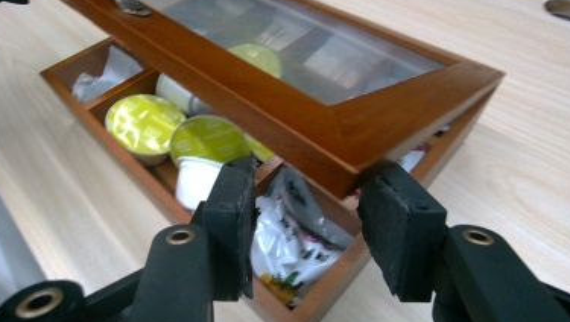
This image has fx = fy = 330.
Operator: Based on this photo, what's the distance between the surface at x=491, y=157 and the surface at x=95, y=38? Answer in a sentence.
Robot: My estimate is 15.9 inches.
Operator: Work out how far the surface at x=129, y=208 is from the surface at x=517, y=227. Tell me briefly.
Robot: About 10.1 inches.
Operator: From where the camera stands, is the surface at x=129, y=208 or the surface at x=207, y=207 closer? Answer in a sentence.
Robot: The surface at x=207, y=207 is closer.
